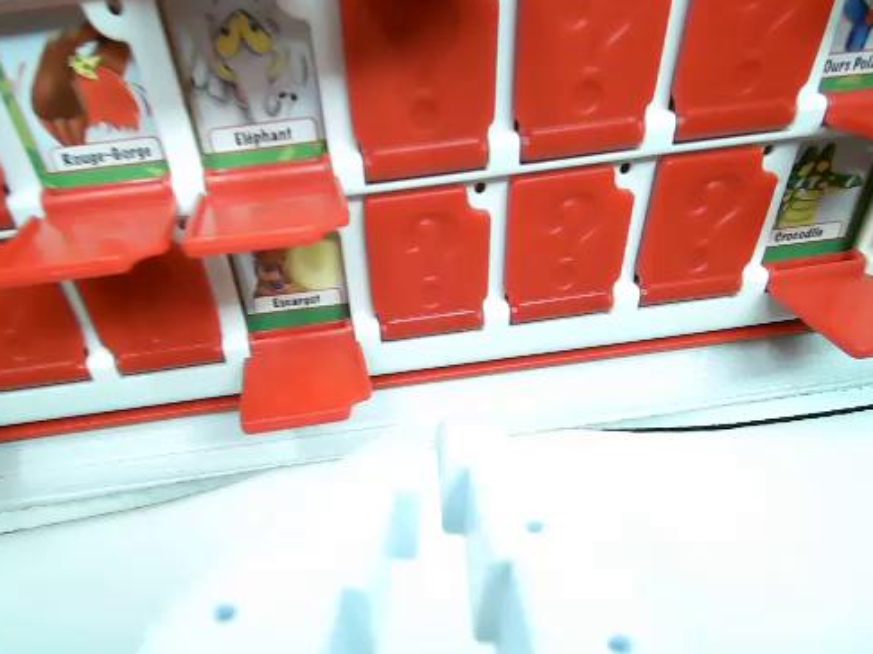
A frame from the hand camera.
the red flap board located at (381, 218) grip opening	2.8 centimetres
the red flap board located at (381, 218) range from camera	13.3 centimetres
